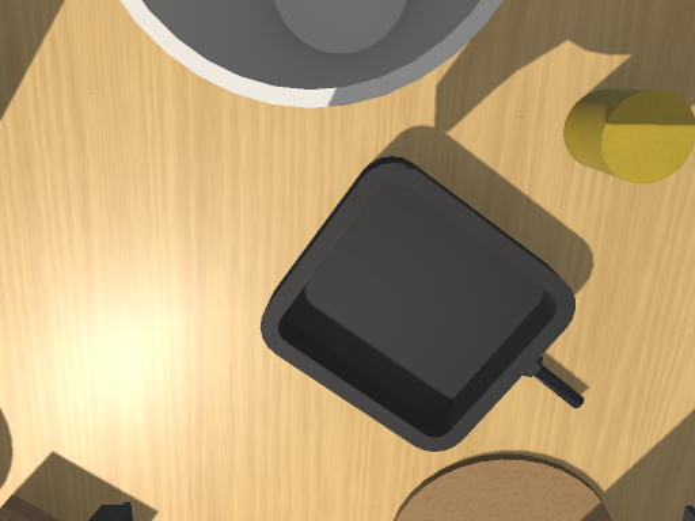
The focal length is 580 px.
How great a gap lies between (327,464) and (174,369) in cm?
7.8

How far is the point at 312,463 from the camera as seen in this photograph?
0.25 meters

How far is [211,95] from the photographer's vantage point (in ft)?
0.68

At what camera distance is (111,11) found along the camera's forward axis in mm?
201

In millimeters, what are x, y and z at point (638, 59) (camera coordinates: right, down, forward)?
(101, -70, 200)

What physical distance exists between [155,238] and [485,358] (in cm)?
13.9

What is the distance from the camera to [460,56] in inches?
7.93

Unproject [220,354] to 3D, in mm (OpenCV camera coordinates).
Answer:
(-53, 39, 238)

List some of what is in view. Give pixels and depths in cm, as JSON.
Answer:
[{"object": "tray", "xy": [416, 307], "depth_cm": 22.6}, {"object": "bolt", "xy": [554, 384], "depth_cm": 22.9}, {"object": "cylinder", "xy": [631, 133], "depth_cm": 17.3}]

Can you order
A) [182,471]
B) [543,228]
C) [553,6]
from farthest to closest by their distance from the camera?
[182,471]
[543,228]
[553,6]

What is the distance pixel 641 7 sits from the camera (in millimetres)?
195

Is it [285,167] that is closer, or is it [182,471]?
[285,167]

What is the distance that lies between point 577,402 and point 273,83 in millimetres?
189

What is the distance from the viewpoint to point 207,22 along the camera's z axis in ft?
0.39

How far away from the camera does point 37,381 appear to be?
24.5 centimetres

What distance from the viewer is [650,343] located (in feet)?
0.76
